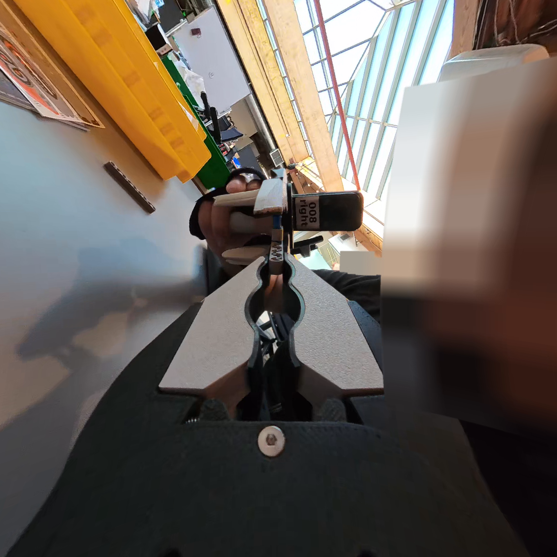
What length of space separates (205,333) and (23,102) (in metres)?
0.289

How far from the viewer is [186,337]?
0.080 metres

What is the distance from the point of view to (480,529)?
41 millimetres

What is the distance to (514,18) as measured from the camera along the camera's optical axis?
1.719 metres

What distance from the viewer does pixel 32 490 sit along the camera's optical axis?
0.095 meters

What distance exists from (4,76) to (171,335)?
298mm

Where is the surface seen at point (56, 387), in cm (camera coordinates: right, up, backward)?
(-11.5, -5.6, -12.1)

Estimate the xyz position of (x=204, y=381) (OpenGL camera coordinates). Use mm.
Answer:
(-21, -29, -66)

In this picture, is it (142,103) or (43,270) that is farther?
(142,103)

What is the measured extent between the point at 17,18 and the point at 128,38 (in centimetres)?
11.0

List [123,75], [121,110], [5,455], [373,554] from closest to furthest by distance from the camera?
[373,554]
[5,455]
[123,75]
[121,110]

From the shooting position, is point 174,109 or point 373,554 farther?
point 174,109

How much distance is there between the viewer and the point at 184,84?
1314 millimetres

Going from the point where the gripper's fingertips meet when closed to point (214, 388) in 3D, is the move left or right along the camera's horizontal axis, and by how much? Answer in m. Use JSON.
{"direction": "left", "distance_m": 0.017}

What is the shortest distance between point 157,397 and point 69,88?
41.6cm

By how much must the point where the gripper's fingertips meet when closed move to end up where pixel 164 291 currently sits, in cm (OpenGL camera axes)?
(-12.3, -2.9, -10.1)

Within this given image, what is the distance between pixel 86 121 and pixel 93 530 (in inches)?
15.69

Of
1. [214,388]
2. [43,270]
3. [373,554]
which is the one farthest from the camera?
[43,270]

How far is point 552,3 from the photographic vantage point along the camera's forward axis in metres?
1.731

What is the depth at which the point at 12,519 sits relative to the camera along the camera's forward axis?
8.7cm

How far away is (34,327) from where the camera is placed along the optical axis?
126 millimetres

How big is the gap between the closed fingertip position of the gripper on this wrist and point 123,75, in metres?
0.399

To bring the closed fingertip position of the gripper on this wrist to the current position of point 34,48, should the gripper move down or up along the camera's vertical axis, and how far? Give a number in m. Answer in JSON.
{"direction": "up", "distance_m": 0.246}

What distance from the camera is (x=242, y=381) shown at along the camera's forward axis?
2.78 inches

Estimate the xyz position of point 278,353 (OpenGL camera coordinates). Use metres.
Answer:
(-0.001, -0.129, -0.400)

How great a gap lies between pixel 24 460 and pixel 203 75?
4.014 m

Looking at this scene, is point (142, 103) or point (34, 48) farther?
point (142, 103)
